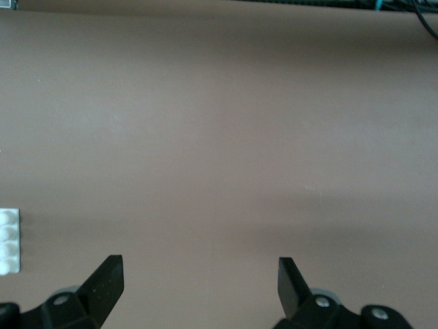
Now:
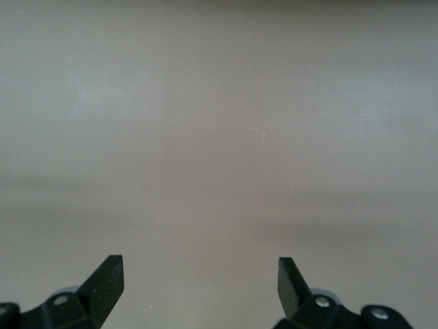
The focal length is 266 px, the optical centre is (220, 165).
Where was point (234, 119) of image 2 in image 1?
[291, 178]
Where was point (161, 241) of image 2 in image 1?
[210, 309]
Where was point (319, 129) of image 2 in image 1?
[380, 187]
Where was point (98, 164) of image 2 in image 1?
[144, 226]
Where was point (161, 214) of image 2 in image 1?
[211, 280]
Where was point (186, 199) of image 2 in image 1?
[238, 262]
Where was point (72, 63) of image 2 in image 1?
[120, 120]
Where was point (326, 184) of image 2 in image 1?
[388, 245]
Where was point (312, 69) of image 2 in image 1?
[372, 126]
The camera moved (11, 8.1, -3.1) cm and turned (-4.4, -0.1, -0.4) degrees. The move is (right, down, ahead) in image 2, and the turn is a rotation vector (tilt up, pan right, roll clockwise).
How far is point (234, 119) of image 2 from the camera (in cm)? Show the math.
Same point in image 1: (291, 178)
Lens distortion: small
With the camera's turn undone = (291, 178) rotated by (4.4, 0.1, 0.4) degrees = (291, 158)
Parallax in x = 291 − 234 = 57 px
Pixels from centre = 291 − 220 = 71 px
Depth = (focal length × move right − pixels from centre × move ahead) ÷ parallax = (266 × 11 − 71 × (-3.1)) ÷ 57 = (2926 − (-220.1)) ÷ 57 = 3146.1 ÷ 57 = 55.2 cm
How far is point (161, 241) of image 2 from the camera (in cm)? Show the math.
Same point in image 1: (210, 309)
Lens distortion: small
With the camera's turn undone = (210, 309) rotated by (4.4, 0.1, 0.4) degrees = (210, 284)
Parallax in x = 210 − 161 = 49 px
Pixels from centre = 210 − 220 = -10 px
Depth = (focal length × move right − pixels from centre × move ahead) ÷ parallax = (266 × 11 − (-10) × (-3.1)) ÷ 49 = (2926 − 31) ÷ 49 = 2895 ÷ 49 = 59.1 cm
